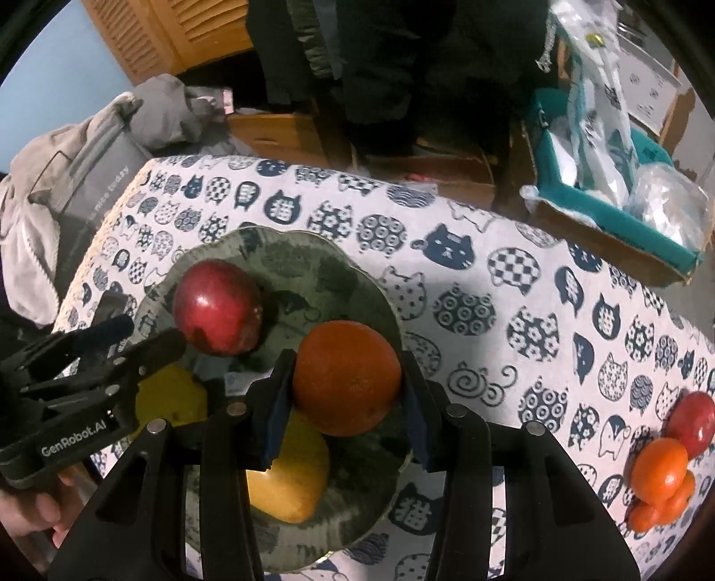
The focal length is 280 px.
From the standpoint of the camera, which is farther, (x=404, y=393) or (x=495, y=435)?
(x=404, y=393)

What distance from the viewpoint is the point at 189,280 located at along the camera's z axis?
6.56 inches

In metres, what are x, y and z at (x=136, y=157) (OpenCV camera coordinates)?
(-0.392, -0.247, 0.364)

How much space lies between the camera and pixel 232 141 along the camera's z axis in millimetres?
695

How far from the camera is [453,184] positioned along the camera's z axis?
0.481 metres

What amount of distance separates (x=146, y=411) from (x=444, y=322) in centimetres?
21.1

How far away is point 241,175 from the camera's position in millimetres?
267

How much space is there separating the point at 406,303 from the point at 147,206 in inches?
14.63

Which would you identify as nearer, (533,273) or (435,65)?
(533,273)

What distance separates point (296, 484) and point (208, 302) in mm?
123

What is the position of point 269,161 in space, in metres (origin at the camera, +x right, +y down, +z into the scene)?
(-0.081, -0.136, 0.265)

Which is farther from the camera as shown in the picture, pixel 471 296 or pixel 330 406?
pixel 471 296

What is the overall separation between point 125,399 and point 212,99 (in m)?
0.790

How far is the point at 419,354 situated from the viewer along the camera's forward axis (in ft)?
0.576

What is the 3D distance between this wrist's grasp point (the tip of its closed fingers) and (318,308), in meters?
0.090

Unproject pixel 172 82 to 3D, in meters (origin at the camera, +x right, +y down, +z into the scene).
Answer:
(-0.446, -0.530, 0.450)

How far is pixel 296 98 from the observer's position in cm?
39.9

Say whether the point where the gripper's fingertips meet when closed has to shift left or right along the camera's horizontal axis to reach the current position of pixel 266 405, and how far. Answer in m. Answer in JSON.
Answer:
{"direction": "left", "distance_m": 0.026}

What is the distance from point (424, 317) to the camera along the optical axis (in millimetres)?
179

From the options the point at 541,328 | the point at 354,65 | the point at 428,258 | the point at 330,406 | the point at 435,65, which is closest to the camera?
the point at 330,406

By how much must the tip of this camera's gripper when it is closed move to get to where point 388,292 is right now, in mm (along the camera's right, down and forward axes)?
(29, -34, 66)

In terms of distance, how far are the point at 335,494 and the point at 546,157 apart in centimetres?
41.6

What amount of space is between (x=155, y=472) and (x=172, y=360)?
0.322 feet

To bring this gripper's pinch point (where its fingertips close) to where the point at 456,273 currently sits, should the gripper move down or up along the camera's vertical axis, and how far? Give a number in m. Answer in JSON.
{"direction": "up", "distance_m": 0.047}

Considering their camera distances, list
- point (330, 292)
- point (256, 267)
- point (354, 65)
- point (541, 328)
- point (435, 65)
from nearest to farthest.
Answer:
point (541, 328) < point (330, 292) < point (256, 267) < point (354, 65) < point (435, 65)

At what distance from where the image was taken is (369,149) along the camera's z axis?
0.628 meters

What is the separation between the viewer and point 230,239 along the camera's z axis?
236mm
